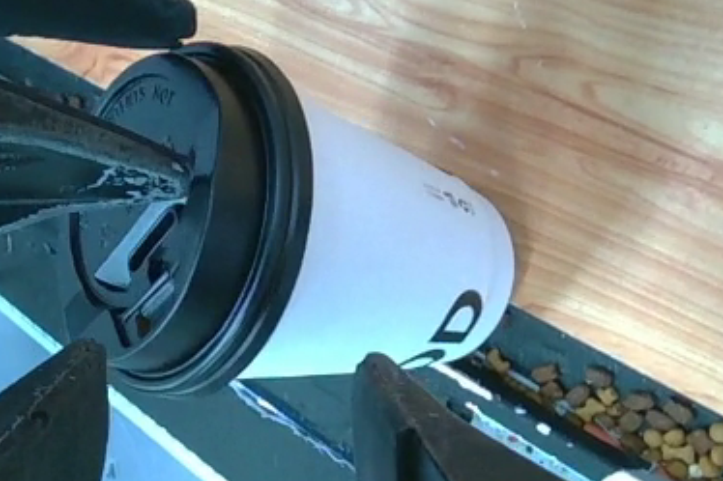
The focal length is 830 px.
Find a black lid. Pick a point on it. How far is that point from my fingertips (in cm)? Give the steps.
Where the fingertips would meet: at (227, 358), depth ~ 14.9 cm
Black lid: at (186, 263), depth ~ 17.6 cm
Forward = object depth - fingertip depth = 17.6 - 14.9 = 2.7 cm
Right of the fingertips ~ -1.0 cm
Down from the fingertips ~ -1.7 cm
Distance = sqrt(forward**2 + right**2 + down**2) = sqrt(2.7**2 + (-1.0)**2 + (-1.7)**2) = 3.3 cm
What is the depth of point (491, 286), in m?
0.25
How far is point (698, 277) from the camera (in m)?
0.24
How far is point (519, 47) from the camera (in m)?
0.26
